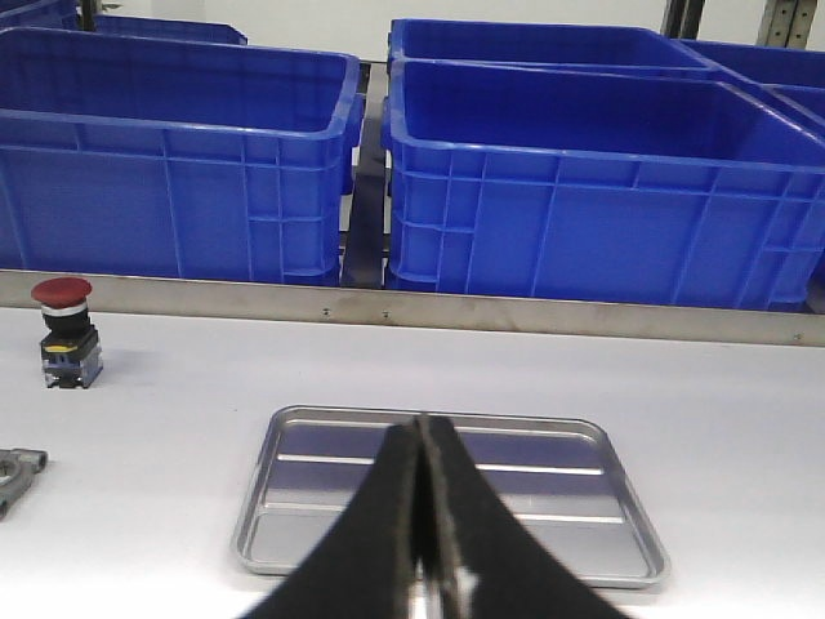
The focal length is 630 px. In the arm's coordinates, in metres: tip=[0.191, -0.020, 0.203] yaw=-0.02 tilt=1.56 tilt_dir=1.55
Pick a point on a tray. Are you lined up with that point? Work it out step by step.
Tray: pixel (277, 450)
Spot straight below the gripper: below the image
Offset right in the image ≈ -0.078 m
Offset up in the image ≈ 0.259 m
Image right, in the arm's axes = (cos(yaw), sin(yaw)) = (cos(-0.02), sin(-0.02)) = (1.000, -0.020)
Image up, in the arm's axes = (-sin(yaw), cos(yaw)) = (0.020, 1.000)
Move = offset right × image right + offset up × image up = -0.078 × (1.000, -0.020) + 0.259 × (0.020, 1.000) = (-0.073, 0.261) m
Target = tip + move = (0.191, -0.020) + (-0.073, 0.261) = (0.118, 0.241) m
Length of the move = √((-0.073)² + 0.261²) = 0.271 m
Lined up (within 0.02 m)? 0.271 ≥ 0.02, so no
